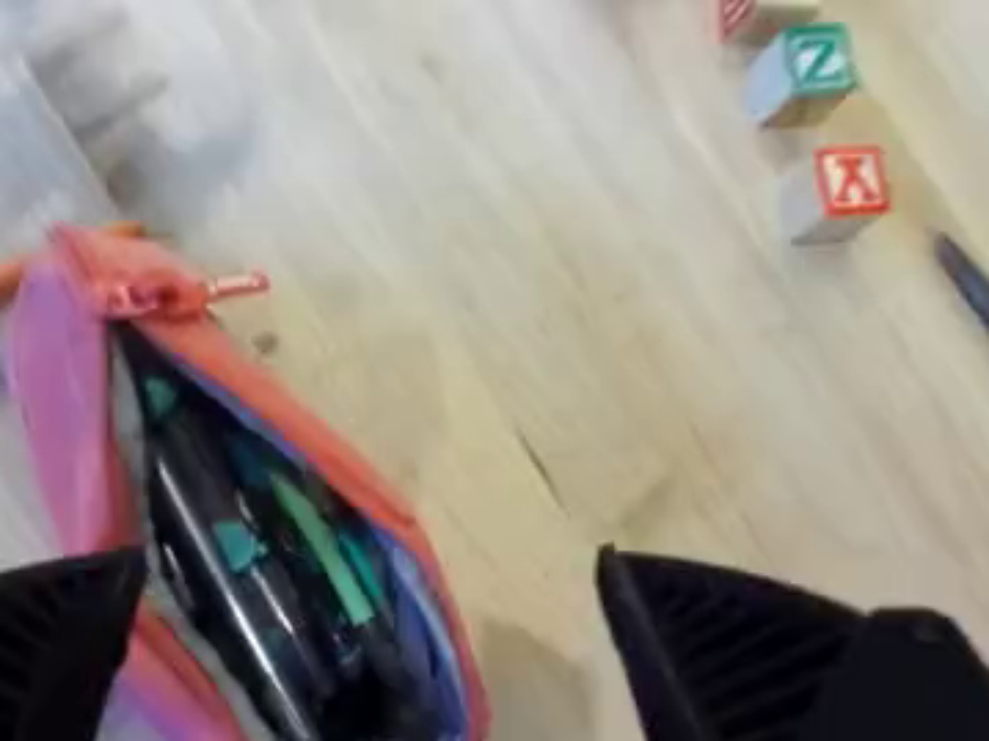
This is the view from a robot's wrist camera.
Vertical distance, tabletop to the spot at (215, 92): 0 centimetres
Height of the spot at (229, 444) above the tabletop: 3 centimetres
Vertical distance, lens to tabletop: 39 centimetres
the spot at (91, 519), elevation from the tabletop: 7 centimetres
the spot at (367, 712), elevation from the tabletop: 3 centimetres
